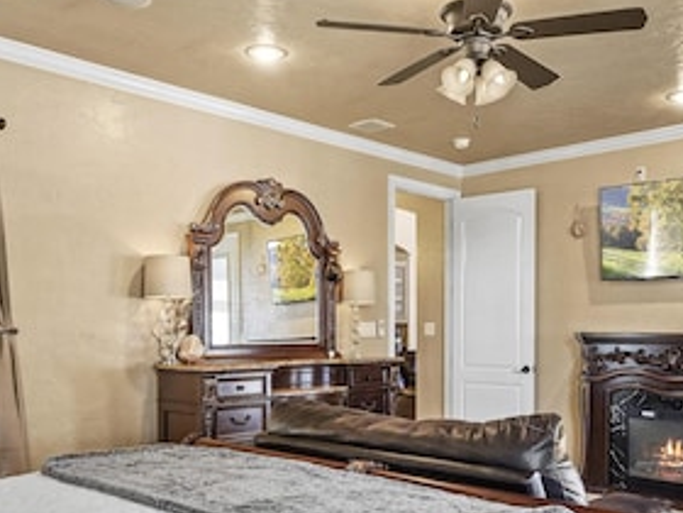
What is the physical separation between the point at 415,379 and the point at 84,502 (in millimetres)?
5361

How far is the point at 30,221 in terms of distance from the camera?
13.5 ft

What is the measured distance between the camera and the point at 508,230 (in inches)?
251

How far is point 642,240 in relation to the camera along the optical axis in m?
5.51

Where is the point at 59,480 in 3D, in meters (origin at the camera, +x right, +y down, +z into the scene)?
(-0.85, 0.69, 2.31)

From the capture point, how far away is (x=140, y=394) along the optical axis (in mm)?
4506

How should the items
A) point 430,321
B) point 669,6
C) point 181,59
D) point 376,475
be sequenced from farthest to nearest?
point 430,321 > point 181,59 > point 669,6 > point 376,475

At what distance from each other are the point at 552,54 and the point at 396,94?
3.44 ft

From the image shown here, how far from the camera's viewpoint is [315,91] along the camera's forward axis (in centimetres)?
475

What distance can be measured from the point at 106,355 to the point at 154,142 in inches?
50.9

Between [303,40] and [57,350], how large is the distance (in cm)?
209

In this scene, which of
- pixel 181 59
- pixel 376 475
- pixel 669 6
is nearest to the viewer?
pixel 376 475

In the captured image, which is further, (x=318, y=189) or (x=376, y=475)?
(x=318, y=189)

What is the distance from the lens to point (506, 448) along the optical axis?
1.94m

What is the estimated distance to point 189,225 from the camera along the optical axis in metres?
4.81

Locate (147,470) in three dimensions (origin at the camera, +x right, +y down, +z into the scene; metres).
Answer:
(-0.59, 0.66, 2.30)

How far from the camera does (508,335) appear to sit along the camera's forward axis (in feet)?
20.5

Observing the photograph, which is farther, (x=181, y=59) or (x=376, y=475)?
(x=181, y=59)

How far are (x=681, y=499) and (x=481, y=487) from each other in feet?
12.0

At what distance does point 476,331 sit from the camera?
6476 millimetres

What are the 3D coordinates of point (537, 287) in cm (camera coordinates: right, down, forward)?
(163, 26, 618)

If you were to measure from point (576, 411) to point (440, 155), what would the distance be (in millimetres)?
2370
